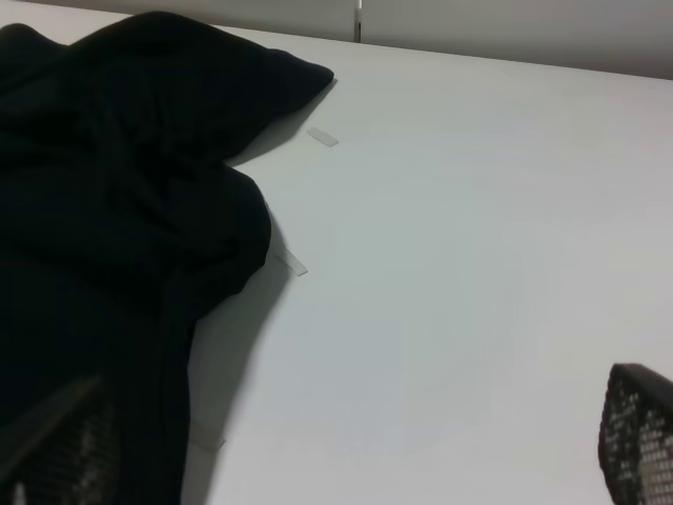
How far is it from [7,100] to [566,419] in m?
0.478

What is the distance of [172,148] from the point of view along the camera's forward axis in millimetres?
535

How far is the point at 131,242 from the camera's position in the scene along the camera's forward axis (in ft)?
1.416

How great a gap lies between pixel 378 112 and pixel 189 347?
0.306 meters

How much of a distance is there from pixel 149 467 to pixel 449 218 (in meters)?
0.291

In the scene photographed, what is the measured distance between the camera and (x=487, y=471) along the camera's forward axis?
36.6 cm

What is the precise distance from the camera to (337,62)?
663 mm

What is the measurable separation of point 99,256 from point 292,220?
0.490 ft

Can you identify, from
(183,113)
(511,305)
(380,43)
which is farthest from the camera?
(380,43)

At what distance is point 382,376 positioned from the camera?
16.09 inches

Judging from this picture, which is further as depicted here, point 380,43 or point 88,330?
point 380,43

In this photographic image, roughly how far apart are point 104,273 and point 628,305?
1.170ft

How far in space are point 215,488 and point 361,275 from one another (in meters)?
0.181

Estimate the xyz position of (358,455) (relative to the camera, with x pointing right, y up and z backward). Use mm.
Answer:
(11, -116, -371)

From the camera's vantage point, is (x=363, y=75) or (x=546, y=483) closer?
(x=546, y=483)

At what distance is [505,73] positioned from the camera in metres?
0.654

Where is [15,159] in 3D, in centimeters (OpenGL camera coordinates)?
(-24.4, 7.1, -48.7)

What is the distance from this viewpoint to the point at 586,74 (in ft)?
2.150

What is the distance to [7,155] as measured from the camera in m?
0.487

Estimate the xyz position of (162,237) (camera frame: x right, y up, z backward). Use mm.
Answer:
(-122, 11, -444)

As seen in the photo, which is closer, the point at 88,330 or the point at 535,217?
the point at 88,330

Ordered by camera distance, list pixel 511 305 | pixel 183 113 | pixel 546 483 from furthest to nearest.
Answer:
pixel 183 113 > pixel 511 305 > pixel 546 483

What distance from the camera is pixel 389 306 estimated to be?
1.472ft
